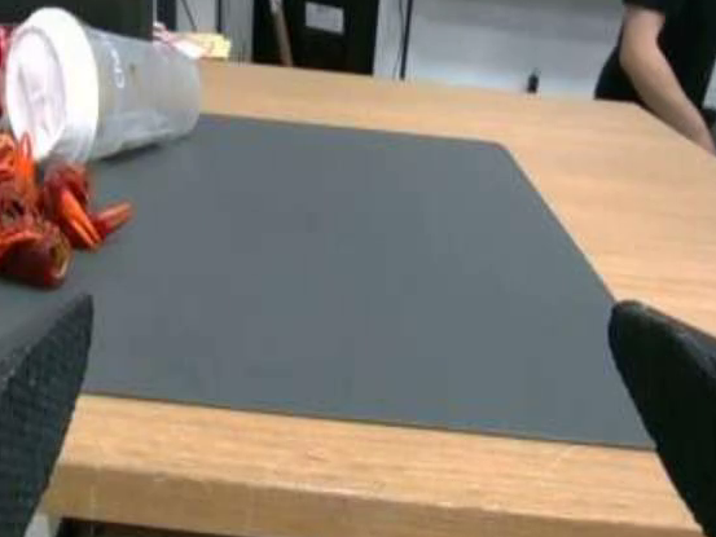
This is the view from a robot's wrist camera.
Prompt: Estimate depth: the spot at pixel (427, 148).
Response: 59.4 cm

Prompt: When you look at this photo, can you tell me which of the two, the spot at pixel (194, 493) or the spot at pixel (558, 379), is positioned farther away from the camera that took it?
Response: the spot at pixel (558, 379)

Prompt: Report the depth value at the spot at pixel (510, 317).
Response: 34.7 cm

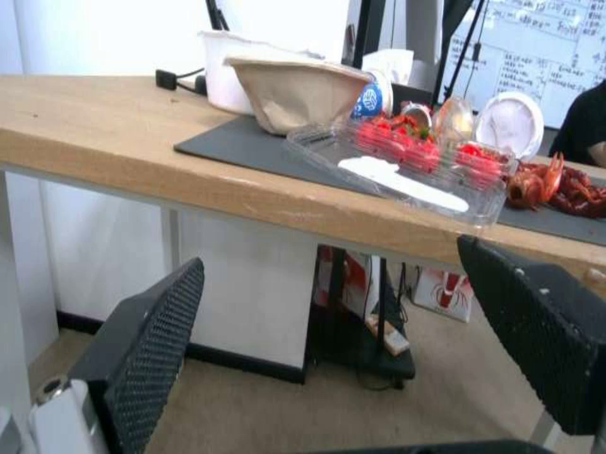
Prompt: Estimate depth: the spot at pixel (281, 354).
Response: 107.8 cm

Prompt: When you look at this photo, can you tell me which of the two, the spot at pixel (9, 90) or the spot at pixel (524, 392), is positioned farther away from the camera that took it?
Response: the spot at pixel (524, 392)

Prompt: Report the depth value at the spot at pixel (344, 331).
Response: 124.0 cm

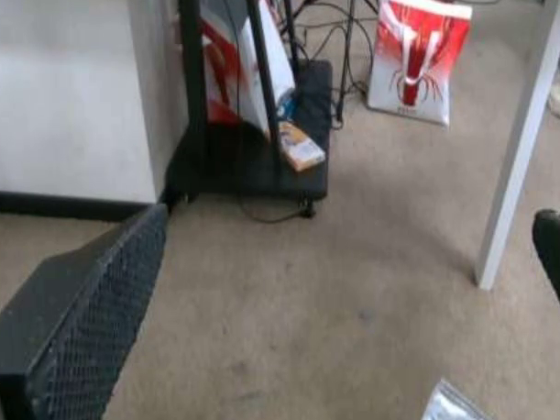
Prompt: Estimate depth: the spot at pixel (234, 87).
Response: 120.9 cm

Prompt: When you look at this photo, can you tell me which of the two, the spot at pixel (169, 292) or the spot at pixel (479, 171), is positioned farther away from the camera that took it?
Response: the spot at pixel (479, 171)

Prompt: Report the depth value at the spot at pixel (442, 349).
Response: 90.1 cm

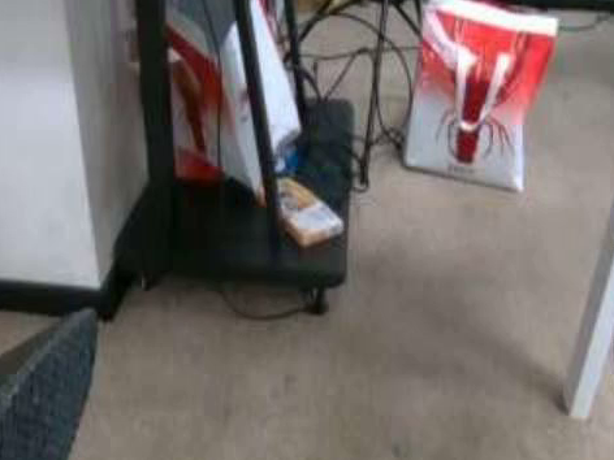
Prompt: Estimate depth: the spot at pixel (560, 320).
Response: 118.3 cm

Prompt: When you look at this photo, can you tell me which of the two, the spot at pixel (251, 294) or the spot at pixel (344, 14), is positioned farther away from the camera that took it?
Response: the spot at pixel (344, 14)

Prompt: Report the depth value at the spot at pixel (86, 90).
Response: 100.3 cm

